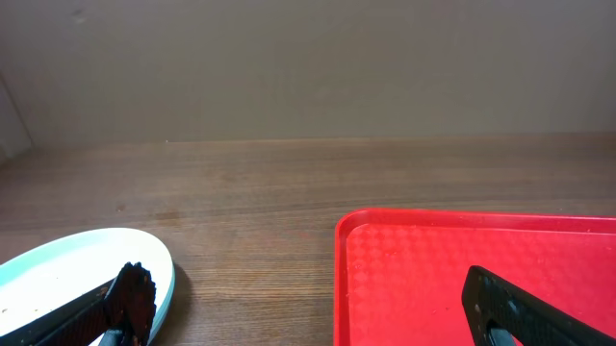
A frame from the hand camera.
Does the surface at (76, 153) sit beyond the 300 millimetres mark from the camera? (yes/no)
yes

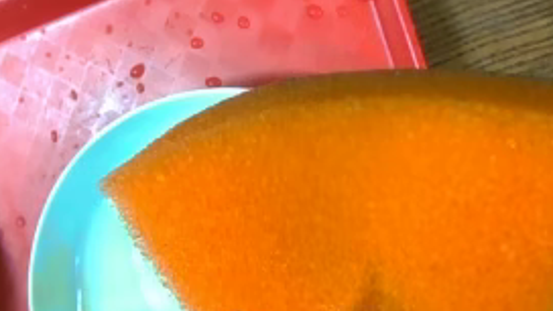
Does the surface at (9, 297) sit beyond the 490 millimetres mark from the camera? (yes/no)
no

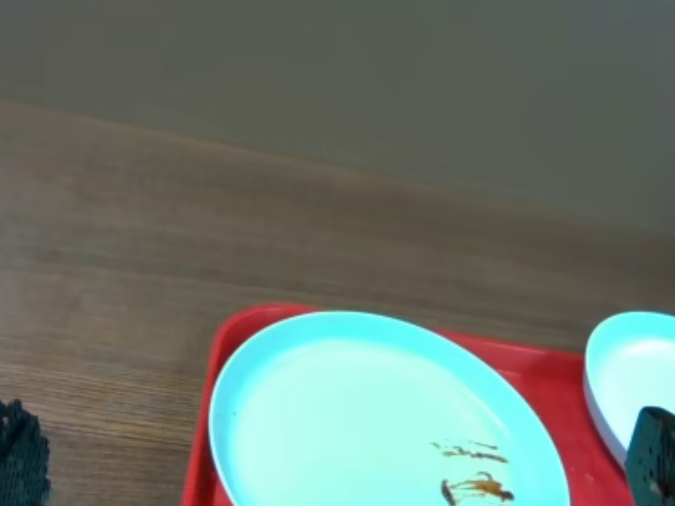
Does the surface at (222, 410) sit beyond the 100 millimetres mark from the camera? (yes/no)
yes

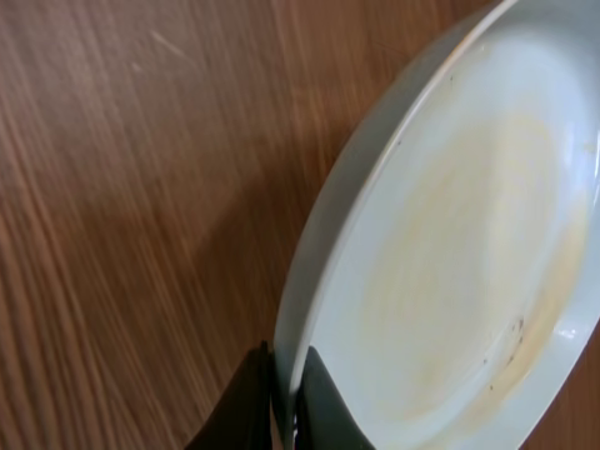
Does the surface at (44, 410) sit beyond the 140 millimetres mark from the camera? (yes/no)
yes

